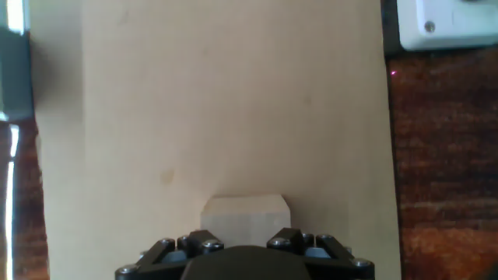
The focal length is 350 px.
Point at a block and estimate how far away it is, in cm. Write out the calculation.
Pixel: (244, 220)
Endpoints: (201, 224), (289, 219)
Apparent size = sqrt((289 - 201)^2 + (224 - 219)^2) = 88 px
True size: about 5.0 cm
Distance from the camera = focal length * true size / apparent size = 350 * 5.0 / 88 = 19.9 cm
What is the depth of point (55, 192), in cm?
28.8
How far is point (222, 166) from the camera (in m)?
0.292
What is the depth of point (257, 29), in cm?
28.9
